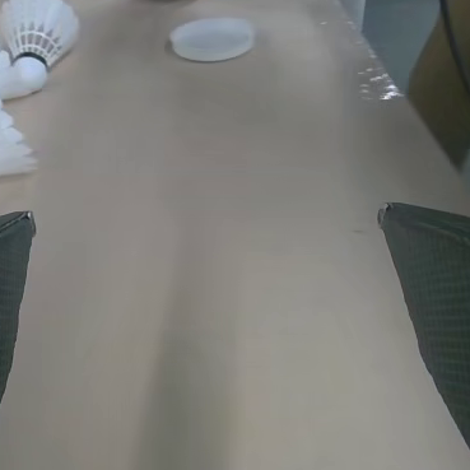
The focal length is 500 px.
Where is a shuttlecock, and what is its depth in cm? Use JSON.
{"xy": [41, 26], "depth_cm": 38.3}
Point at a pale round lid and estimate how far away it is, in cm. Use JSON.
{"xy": [205, 38], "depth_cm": 41.1}
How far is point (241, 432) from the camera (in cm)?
16.0
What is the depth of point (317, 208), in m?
0.242
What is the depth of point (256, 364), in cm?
17.8
